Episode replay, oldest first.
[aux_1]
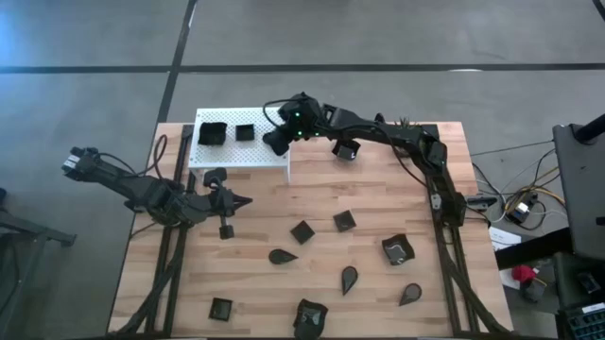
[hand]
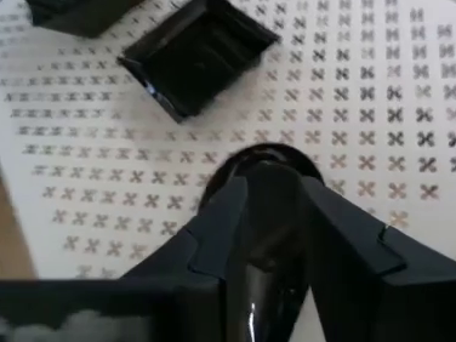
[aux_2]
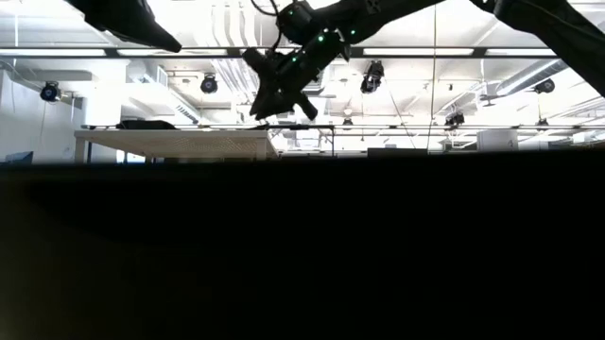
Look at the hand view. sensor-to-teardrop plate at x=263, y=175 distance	0.15 m.
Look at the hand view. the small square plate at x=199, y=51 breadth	0.06 m.
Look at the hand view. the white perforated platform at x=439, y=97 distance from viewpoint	0.16 m.
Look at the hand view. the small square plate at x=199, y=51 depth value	0.20 m.
